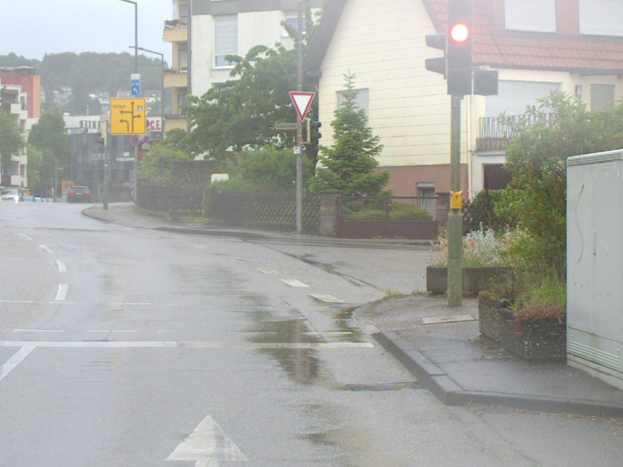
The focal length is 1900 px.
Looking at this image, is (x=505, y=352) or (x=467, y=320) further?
(x=467, y=320)

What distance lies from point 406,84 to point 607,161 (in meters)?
38.5

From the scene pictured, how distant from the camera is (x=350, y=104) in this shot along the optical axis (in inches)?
2114

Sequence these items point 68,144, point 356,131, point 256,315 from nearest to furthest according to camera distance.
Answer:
1. point 256,315
2. point 356,131
3. point 68,144

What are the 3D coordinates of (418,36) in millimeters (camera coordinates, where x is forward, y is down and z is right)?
(50668, -5231, 2862)

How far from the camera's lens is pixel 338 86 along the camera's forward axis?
5426cm

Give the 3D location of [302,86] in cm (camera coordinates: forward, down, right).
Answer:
(5671, -436, -28)

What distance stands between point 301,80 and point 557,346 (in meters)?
43.1

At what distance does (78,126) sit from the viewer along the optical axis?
77.1m

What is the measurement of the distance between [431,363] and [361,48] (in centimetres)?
3898

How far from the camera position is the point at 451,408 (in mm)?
12554

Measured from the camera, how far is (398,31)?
169ft

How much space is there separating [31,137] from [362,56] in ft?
89.2

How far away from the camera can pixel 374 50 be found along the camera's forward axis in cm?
5263

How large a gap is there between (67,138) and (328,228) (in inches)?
1266

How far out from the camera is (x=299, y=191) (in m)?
51.6

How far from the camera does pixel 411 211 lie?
47.1m

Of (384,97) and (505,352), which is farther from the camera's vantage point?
(384,97)

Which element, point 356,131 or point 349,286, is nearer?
point 349,286

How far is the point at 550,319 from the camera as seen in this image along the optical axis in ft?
45.7

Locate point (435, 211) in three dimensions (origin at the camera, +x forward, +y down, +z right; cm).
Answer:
(4731, -55, 308)

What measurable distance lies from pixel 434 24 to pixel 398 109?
2.75 metres

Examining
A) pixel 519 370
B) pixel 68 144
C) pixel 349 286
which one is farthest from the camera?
pixel 68 144
